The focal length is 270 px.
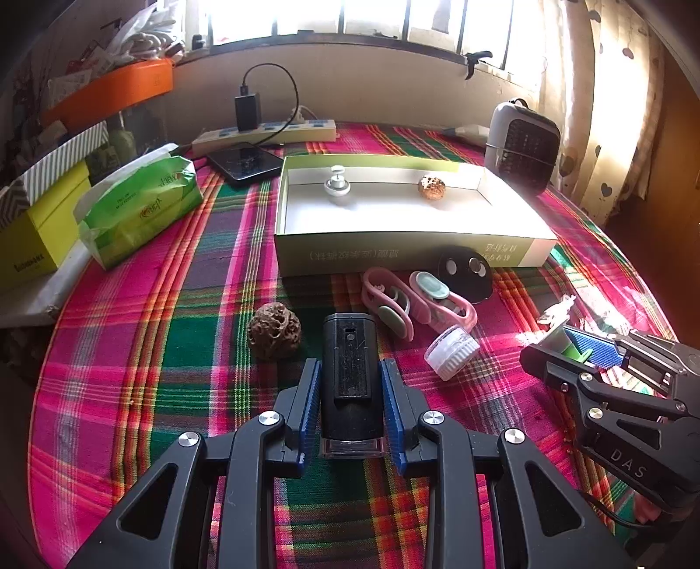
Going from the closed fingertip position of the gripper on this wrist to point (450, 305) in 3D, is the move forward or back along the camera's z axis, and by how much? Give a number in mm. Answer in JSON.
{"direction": "forward", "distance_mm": 22}

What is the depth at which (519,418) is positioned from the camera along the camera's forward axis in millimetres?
120

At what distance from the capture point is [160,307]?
0.515 feet

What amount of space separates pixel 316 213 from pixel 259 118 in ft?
0.997

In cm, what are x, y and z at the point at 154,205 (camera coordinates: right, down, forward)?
(-18.2, -8.6, 19.2)

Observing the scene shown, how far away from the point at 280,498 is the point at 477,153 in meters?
0.586

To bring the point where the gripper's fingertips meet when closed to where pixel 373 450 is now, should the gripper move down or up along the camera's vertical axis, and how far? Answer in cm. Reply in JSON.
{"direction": "down", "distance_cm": 2.3}

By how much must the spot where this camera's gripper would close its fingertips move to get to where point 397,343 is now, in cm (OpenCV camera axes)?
(2.8, -0.8, 2.1)

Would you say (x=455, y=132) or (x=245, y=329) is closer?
(x=245, y=329)

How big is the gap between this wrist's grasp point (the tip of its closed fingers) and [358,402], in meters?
0.035

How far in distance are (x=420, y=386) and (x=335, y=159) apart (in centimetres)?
22.9

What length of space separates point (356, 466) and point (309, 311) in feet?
0.306

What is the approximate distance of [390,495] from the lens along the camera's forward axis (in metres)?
0.097

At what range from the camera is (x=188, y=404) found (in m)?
0.118

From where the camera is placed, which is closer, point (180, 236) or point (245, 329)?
point (245, 329)

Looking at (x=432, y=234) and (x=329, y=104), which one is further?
(x=329, y=104)

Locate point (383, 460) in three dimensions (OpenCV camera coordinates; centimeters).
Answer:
(1.6, 7.6, 10.9)

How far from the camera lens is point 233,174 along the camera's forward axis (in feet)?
0.891

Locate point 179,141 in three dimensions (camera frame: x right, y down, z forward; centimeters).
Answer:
(-37.2, -34.2, 42.9)

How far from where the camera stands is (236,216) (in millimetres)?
230

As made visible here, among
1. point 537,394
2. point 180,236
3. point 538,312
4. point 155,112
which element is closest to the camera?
point 537,394

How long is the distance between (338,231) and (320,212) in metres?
0.087

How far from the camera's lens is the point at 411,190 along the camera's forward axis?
0.273 metres

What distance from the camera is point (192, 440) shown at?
0.060 meters

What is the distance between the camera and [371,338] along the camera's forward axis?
115 millimetres

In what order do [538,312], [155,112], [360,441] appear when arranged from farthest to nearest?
[155,112] → [538,312] → [360,441]

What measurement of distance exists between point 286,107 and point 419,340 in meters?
0.547
